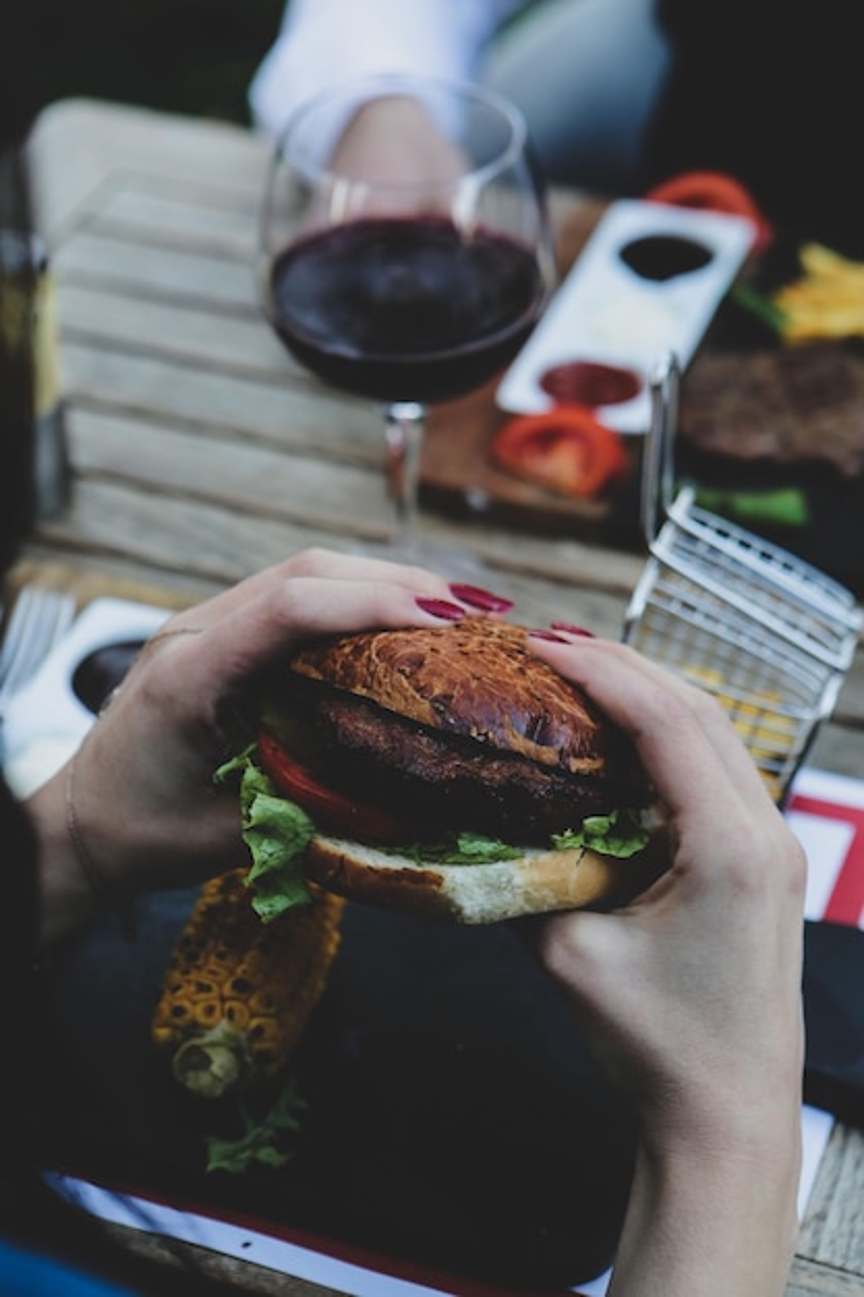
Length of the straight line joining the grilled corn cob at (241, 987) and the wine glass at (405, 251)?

31.0 centimeters

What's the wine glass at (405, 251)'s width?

11.3 centimeters

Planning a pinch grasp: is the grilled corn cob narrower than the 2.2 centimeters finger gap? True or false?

false

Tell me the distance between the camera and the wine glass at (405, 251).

87.6 centimeters

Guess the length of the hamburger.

12.9 centimeters

